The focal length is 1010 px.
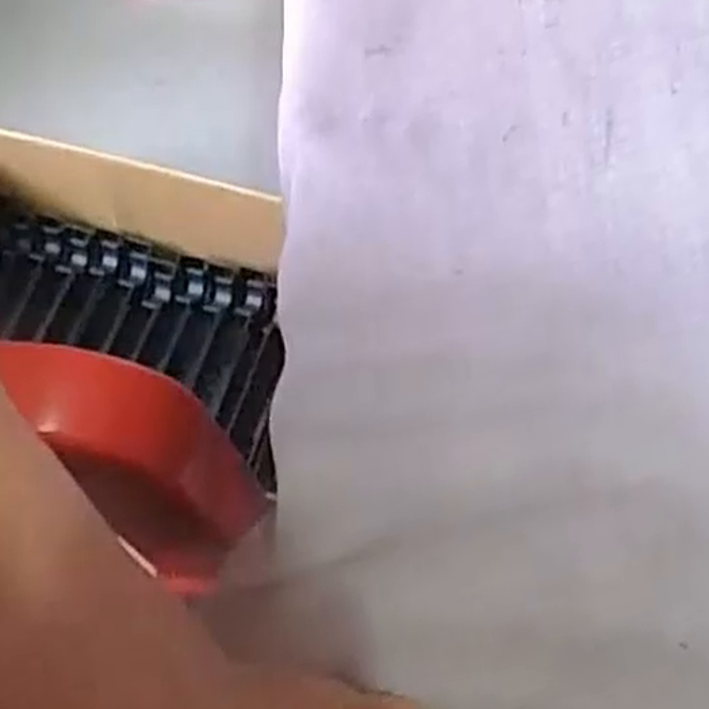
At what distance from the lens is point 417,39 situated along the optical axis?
313mm

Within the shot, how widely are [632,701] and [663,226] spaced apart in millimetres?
130

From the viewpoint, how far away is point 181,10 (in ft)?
3.349

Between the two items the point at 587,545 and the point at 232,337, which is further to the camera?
the point at 232,337

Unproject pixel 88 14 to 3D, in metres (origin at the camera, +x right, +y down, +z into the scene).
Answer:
(-0.265, -0.340, 1.004)

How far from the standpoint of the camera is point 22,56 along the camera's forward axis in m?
1.019

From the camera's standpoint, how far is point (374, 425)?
0.258m

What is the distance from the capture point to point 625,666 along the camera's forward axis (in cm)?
23.3

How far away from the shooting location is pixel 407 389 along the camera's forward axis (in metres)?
0.262

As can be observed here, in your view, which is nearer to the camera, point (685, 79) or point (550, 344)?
point (550, 344)

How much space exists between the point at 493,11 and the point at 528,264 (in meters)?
0.092

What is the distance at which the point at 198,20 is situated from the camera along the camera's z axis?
1030mm

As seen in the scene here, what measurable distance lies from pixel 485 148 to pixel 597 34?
55mm

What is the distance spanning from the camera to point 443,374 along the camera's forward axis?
265 mm

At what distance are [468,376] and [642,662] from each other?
0.081m

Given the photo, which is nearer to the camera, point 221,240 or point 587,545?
point 587,545

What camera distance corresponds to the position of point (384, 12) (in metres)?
0.313

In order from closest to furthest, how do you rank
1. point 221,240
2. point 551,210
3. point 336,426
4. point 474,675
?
1. point 474,675
2. point 336,426
3. point 551,210
4. point 221,240

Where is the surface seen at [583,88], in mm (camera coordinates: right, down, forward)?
(70, -81, 305)

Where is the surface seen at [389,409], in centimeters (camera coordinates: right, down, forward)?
(0.9, 1.4, 25.9)

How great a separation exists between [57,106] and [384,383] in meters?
0.877

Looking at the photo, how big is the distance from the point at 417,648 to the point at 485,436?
5.5cm

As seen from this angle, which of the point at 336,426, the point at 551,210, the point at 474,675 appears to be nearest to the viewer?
the point at 474,675
